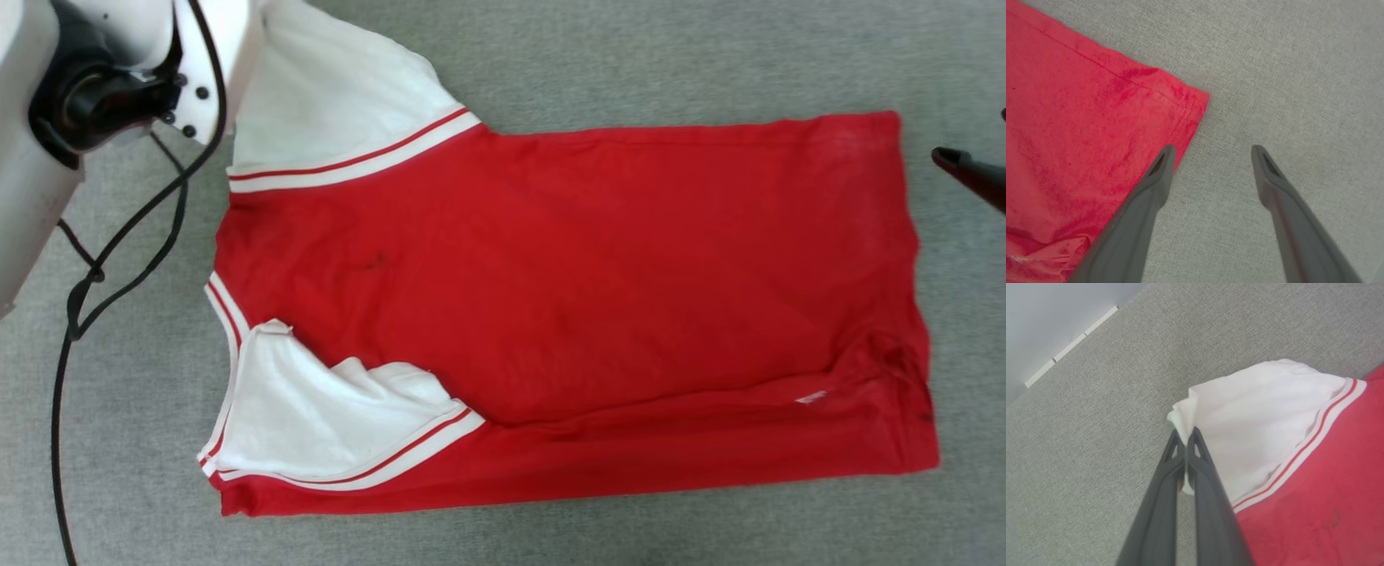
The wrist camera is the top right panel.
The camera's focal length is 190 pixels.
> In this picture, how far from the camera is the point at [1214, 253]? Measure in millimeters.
The point at [1214, 253] sits 184 millimeters from the camera.
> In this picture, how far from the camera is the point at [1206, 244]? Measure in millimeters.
The point at [1206, 244] sits 182 millimeters from the camera.
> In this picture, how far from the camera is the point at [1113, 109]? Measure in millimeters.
The point at [1113, 109] sits 160 millimeters from the camera.
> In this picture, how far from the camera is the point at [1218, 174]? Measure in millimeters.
The point at [1218, 174] sits 174 millimeters from the camera.
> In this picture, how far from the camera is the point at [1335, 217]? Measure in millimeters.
The point at [1335, 217] sits 191 millimeters from the camera.
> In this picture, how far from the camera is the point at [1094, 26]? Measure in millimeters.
The point at [1094, 26] sits 156 millimeters from the camera.
